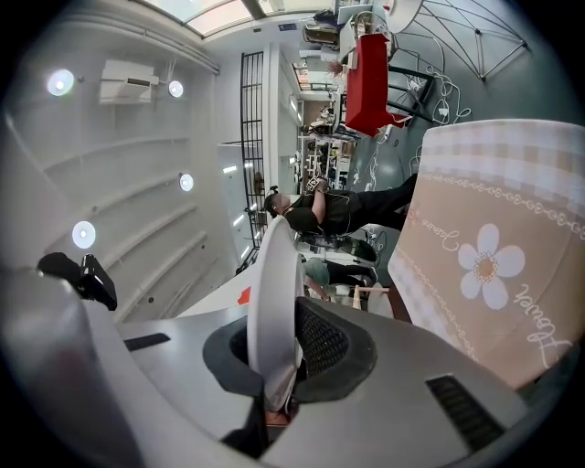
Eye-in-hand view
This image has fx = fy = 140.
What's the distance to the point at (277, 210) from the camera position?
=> 1.3 m
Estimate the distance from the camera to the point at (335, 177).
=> 4.6 m
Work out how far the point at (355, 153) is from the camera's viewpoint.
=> 3.5 m
